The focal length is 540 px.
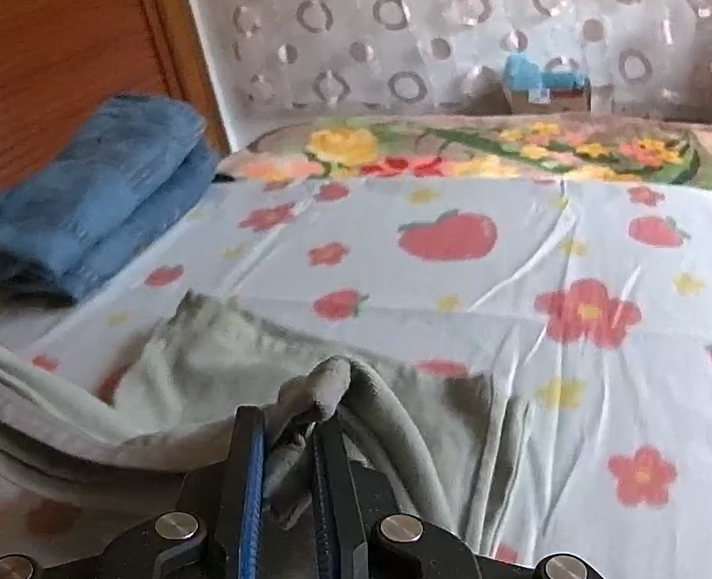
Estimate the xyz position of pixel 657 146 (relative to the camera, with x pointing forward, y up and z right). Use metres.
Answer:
(1.150, 0.343, 0.759)

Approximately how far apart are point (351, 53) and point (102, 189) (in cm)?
188.8

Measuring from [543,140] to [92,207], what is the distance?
1.15 meters

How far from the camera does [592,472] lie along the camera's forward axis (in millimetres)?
221

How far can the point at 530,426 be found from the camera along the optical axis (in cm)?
25.1

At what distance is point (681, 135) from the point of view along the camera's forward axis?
1.18 metres

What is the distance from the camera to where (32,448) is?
14.9cm

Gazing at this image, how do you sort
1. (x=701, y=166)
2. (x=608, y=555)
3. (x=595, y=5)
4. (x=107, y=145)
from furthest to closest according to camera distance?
(x=595, y=5) → (x=701, y=166) → (x=107, y=145) → (x=608, y=555)

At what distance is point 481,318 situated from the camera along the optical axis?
327mm

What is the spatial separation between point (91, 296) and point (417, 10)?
1896 mm

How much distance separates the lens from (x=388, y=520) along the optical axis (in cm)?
8.3

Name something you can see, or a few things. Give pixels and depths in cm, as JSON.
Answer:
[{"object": "pants", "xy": [211, 369], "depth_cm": 30.3}]

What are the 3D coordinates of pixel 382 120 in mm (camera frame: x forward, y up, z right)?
(1518, 490, 84)

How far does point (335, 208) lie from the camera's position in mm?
489

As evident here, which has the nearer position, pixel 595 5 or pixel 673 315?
pixel 673 315

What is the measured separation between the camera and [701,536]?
0.582 ft

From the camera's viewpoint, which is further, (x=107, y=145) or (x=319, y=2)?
(x=319, y=2)

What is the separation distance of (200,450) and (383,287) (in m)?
0.25
